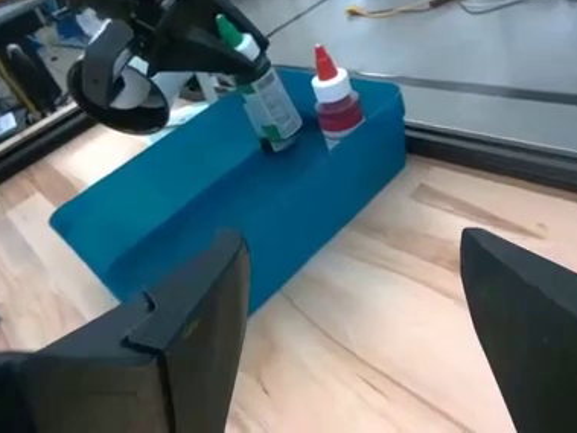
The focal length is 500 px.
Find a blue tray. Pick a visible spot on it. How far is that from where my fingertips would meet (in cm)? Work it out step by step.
Where the fingertips would meet: pixel (357, 246), depth ~ 10.9 cm
Blue tray: pixel (201, 186), depth ~ 47.9 cm
Forward = object depth - fingertip depth = 47.9 - 10.9 = 37.0 cm
Right of the fingertips ~ -11.4 cm
Down from the fingertips ~ 0.5 cm
Total distance = sqrt(forward**2 + right**2 + down**2) = sqrt(37.0**2 + (-11.4)**2 + 0.5**2) = 38.7 cm
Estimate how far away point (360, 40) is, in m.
3.089
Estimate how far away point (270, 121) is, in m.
0.464
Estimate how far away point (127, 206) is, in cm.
43.6
